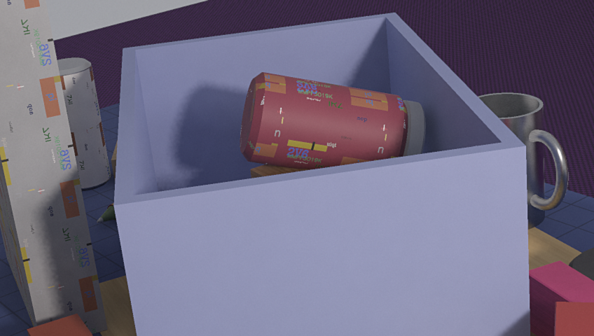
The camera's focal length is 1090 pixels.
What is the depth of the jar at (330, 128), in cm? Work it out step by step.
Physical span ≈ 14.7 cm
Endpoints: (243, 114), (423, 144)
Span in pixels = √((423 - 243)² + (144 - 114)²) = 182 px
Distance = focal length · physical span / span in pixels = 1090 · 14.7 / 182 = 88.0 cm
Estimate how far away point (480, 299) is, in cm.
72.2
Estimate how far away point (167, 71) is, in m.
1.016
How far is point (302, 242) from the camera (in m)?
0.689
